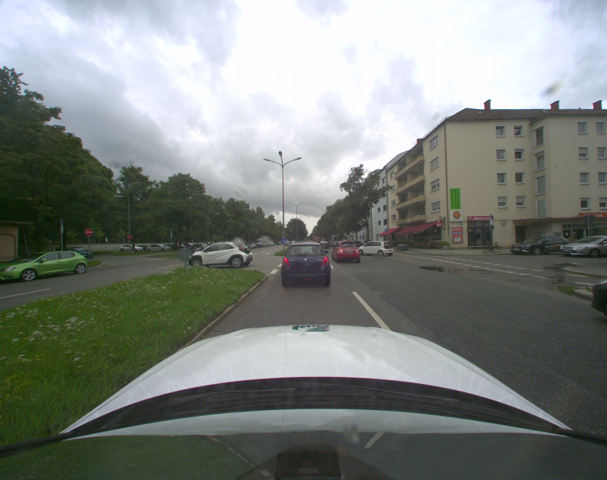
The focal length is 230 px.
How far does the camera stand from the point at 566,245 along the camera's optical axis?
16.4m

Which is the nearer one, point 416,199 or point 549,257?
point 549,257

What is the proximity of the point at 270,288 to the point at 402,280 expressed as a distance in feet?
16.2

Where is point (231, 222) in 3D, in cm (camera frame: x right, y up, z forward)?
(-1349, 291, 4026)

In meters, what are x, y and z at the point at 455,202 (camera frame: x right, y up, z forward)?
(17.02, 4.09, 26.19)

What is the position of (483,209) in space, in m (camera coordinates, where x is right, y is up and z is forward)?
(20.21, 3.31, 26.19)

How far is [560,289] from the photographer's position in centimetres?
682

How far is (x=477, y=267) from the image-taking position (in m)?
12.2

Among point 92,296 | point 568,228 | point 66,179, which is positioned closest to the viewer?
point 92,296

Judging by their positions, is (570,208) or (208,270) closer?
(208,270)

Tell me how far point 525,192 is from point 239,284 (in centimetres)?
3434

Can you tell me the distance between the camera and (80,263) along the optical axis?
13.8 metres

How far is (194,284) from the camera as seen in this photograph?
21.3 ft

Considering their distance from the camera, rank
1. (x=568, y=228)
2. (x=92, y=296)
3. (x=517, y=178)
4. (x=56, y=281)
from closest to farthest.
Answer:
(x=92, y=296) → (x=56, y=281) → (x=568, y=228) → (x=517, y=178)

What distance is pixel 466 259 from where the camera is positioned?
1583 centimetres

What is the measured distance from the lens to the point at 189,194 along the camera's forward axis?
96.8ft

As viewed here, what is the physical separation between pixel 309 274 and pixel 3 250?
33.1 metres

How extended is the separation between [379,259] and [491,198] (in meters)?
18.8

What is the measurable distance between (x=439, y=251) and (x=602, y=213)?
17.7 metres

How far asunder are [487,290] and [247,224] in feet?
169

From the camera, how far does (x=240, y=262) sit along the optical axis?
12.9m

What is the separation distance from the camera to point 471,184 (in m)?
26.2

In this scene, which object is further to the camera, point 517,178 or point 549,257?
point 517,178
